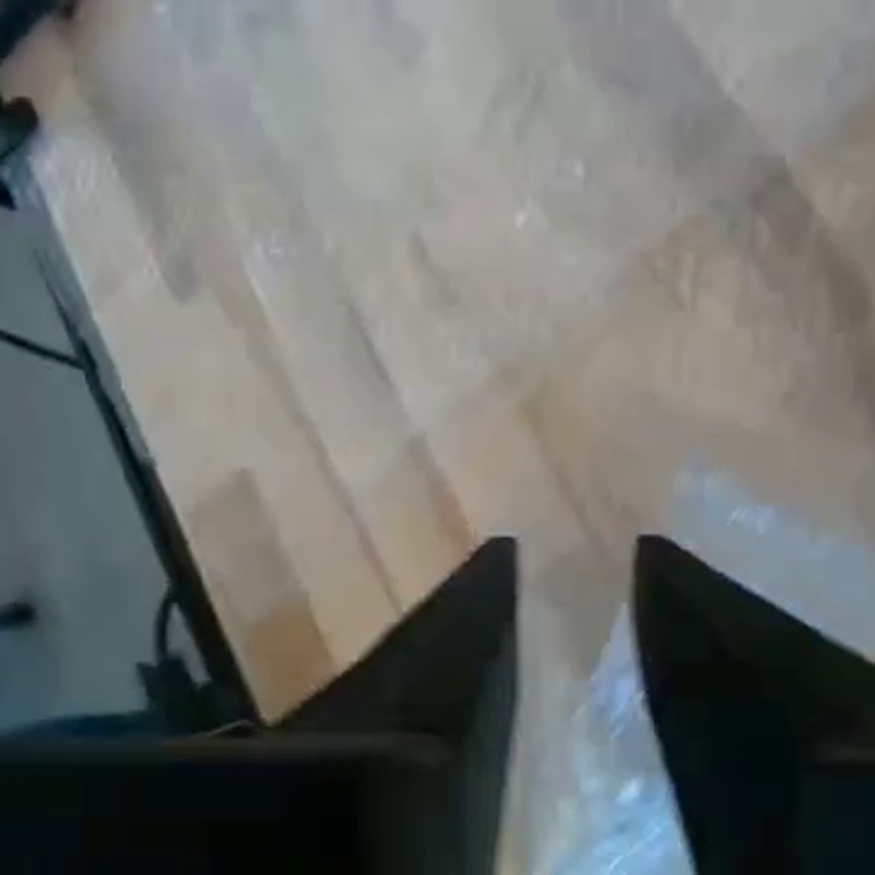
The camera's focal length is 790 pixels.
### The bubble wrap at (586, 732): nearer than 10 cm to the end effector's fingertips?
no

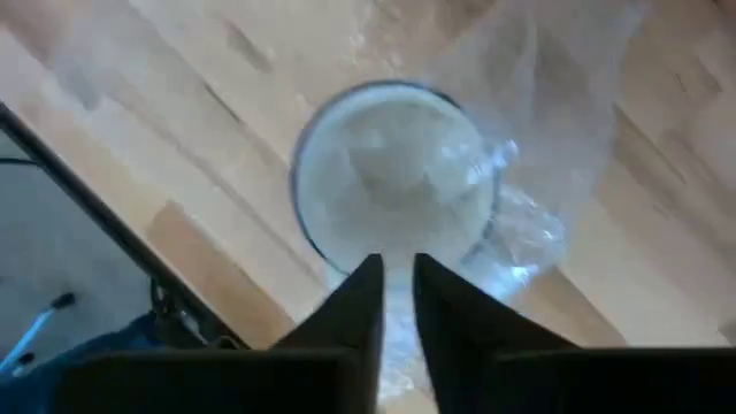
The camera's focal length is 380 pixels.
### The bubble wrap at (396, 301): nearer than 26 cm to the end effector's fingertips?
yes

